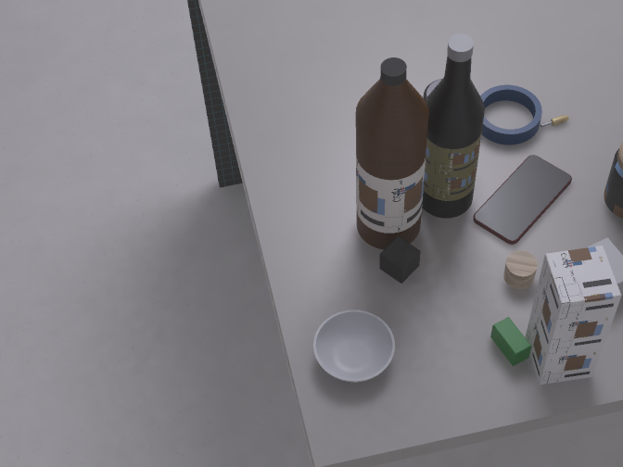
> Out of point 131,391 and the block located at 511,341, which is closer in?
block located at 511,341
> Is the cylinder located at 520,270 nearer the camera than point 32,303, or is it the reverse?
cylinder located at 520,270
> how far away is the cylinder located at 520,270 from the block located at 511,341
In cm, please. Number only.
11
> Tell me the distance from the viewpoint to the bowl located at 354,346. In cm, please. Number only.
143
> How far do you reckon the bowl located at 354,346 is from point 515,233 (cm)? Number only.
28
